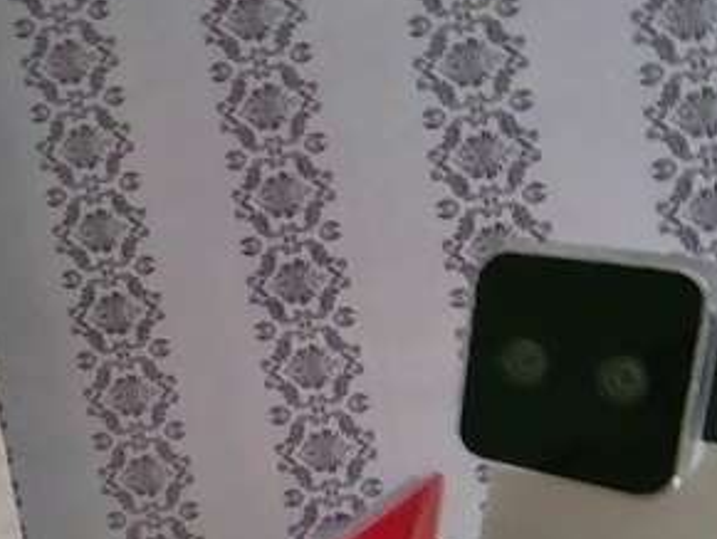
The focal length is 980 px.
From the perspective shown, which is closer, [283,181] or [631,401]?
[631,401]

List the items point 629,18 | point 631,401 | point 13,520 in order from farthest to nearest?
point 629,18 → point 13,520 → point 631,401

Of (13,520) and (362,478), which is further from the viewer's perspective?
(362,478)

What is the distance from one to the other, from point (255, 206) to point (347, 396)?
0.145 metres

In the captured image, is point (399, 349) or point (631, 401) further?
point (399, 349)

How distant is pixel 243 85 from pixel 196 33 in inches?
1.91

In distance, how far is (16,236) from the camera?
27.06 inches

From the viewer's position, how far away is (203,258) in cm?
68.1

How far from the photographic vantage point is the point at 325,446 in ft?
2.216

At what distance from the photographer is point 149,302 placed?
68.3 cm

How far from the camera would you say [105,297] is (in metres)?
0.685

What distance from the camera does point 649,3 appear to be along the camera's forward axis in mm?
662

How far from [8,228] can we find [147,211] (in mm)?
104

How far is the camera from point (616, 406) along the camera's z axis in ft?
0.602

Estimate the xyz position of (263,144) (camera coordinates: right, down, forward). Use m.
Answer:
(-0.066, -0.084, 0.679)

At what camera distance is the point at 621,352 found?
0.183m

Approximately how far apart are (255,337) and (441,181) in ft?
0.531

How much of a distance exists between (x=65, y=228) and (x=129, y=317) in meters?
0.079

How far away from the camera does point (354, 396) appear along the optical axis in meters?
0.674

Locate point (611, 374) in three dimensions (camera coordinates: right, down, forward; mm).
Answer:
(45, 20, 184)

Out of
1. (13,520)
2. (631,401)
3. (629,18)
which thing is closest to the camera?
(631,401)

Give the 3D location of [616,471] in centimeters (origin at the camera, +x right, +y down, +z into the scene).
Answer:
(4.7, 3.7, 18.3)

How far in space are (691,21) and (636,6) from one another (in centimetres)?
3.4
